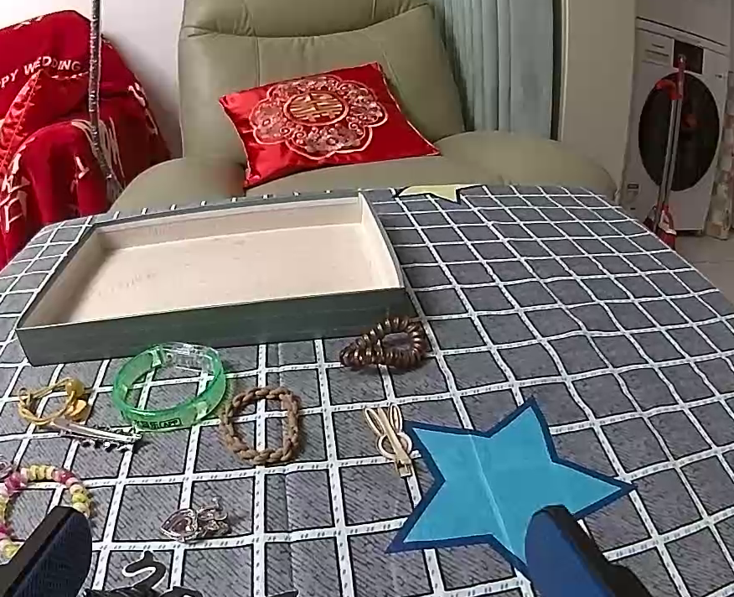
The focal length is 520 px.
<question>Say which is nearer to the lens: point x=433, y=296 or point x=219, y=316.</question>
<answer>Point x=219, y=316.</answer>
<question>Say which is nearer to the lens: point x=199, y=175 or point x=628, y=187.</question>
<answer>Point x=199, y=175.</answer>
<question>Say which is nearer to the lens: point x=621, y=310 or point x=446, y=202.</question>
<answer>Point x=621, y=310.</answer>
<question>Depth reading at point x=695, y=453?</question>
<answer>0.257 metres.</answer>
